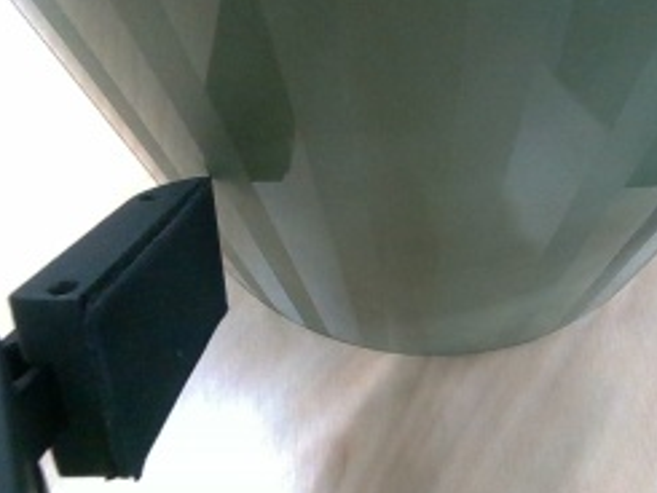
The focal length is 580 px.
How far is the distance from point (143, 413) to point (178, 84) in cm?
4.2

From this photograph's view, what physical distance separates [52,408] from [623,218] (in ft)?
0.280

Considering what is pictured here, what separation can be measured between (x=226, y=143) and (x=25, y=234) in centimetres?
13.1

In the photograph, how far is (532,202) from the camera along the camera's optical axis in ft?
0.295

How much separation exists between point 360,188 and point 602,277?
0.070 m

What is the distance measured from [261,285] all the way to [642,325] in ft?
0.342

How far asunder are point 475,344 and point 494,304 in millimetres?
26

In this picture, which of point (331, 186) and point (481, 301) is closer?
point (331, 186)

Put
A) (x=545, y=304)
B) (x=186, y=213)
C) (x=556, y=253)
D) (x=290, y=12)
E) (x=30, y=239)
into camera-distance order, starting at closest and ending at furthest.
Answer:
(x=290, y=12) < (x=186, y=213) < (x=556, y=253) < (x=545, y=304) < (x=30, y=239)

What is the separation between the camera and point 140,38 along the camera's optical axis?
0.238ft

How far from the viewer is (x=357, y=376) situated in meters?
0.156

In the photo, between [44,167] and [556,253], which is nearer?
[556,253]

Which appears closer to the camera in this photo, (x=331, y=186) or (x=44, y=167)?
(x=331, y=186)

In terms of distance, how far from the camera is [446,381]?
152mm

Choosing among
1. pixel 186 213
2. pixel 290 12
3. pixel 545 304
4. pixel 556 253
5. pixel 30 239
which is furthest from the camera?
pixel 30 239

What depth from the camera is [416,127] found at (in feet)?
0.251

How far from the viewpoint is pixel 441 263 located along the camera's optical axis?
4.24 inches

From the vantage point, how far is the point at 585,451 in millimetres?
138

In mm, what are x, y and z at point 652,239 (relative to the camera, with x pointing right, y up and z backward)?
(68, 1, -114)

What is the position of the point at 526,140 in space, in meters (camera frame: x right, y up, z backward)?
(0.027, 0.015, -0.077)

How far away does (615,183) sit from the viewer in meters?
0.084

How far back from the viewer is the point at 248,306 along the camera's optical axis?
0.170 meters

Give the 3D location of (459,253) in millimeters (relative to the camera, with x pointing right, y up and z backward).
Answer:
(24, -1, -104)
